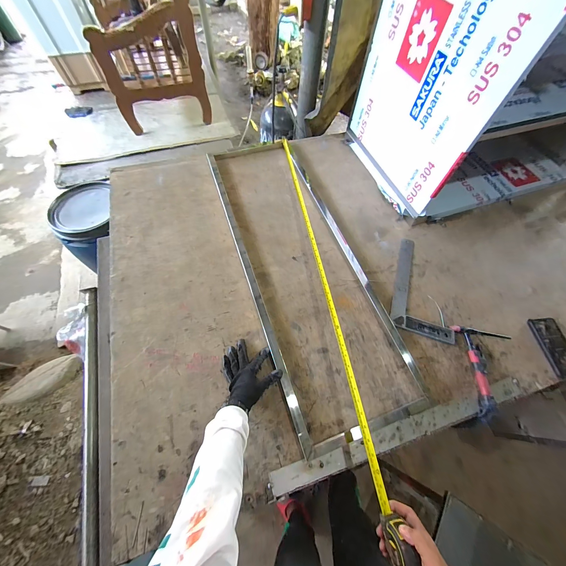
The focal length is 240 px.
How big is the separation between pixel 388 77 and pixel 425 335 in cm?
85.9

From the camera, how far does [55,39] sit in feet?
5.70

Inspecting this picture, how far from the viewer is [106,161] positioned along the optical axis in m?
1.62

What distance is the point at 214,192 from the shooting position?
94.7 cm

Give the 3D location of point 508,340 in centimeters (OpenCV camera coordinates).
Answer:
(68.2, 17.5, 73.3)

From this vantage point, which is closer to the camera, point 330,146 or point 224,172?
point 224,172

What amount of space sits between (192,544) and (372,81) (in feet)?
4.19

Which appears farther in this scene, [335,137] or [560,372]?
[335,137]

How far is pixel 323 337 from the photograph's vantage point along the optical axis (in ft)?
2.34

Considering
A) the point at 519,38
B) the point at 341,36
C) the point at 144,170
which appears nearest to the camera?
the point at 519,38

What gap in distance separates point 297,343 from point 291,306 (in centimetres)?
11.7

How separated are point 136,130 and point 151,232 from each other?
51.98 inches

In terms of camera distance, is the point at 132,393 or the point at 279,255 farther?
the point at 279,255

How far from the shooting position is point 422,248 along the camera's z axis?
2.871 feet

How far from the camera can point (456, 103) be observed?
62.9 cm

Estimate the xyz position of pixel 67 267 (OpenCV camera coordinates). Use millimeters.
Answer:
(-1874, -138, 2104)

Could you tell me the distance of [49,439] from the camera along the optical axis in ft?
4.26

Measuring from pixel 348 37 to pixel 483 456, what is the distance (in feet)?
6.62

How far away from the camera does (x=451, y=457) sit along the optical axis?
4.123 feet

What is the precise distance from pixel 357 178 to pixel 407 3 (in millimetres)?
491

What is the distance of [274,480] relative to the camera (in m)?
0.56

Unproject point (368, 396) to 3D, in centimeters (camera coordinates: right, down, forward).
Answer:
(22.9, 30.5, 65.0)

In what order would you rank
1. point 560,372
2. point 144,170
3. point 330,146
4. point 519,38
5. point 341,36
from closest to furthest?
point 519,38 → point 560,372 → point 341,36 → point 144,170 → point 330,146
